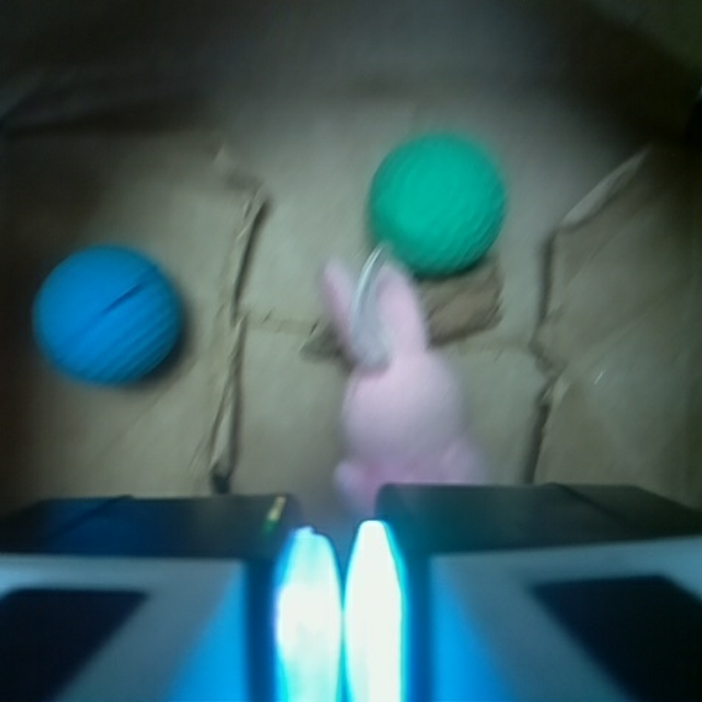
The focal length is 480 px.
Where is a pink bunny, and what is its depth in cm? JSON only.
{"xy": [402, 402], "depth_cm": 13.2}
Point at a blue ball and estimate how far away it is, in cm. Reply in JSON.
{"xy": [107, 315], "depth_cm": 13.3}
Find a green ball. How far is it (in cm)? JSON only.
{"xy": [438, 202], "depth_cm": 12.7}
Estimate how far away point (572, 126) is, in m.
0.15
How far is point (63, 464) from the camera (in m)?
0.17
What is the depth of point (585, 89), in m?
0.15
